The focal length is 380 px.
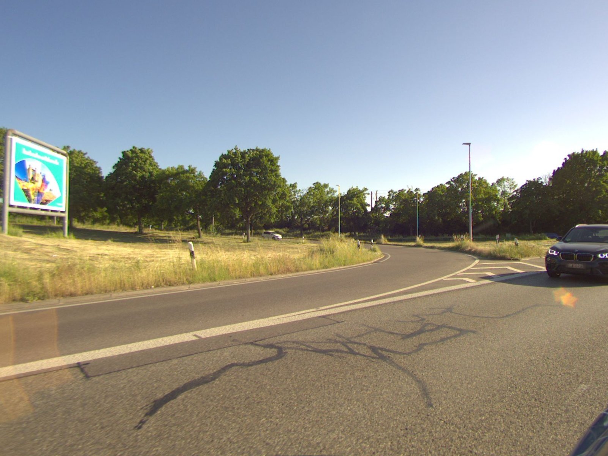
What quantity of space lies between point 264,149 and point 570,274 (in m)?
48.5

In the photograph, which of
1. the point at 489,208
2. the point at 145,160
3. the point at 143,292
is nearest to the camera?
the point at 143,292

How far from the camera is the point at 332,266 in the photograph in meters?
16.0

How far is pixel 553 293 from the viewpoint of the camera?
8275 mm

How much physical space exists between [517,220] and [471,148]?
5371 cm

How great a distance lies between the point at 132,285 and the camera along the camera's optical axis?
30.3 ft

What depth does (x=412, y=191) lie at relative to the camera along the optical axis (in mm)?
76818

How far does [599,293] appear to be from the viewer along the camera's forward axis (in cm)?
827

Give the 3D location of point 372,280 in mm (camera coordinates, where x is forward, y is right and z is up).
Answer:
(10490, 1901, -1409)

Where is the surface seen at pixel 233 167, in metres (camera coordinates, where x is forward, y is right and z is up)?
(57.94, -10.85, 8.98)

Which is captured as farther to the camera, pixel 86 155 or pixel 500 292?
pixel 86 155

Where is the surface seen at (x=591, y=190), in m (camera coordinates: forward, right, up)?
(68.27, 52.82, 6.64)

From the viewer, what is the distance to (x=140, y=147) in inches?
2552

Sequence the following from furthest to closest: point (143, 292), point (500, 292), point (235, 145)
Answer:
point (235, 145) → point (143, 292) → point (500, 292)

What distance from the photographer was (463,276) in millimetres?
11070

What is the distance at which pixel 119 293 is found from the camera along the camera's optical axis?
28.7 feet

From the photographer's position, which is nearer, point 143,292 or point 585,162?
point 143,292

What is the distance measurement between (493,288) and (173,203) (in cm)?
5369

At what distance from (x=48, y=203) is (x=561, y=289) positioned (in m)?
38.1

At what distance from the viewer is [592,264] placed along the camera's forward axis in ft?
33.3

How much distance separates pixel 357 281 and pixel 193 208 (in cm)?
5088

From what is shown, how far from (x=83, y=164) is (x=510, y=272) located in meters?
69.7

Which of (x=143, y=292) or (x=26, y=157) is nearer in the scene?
(x=143, y=292)
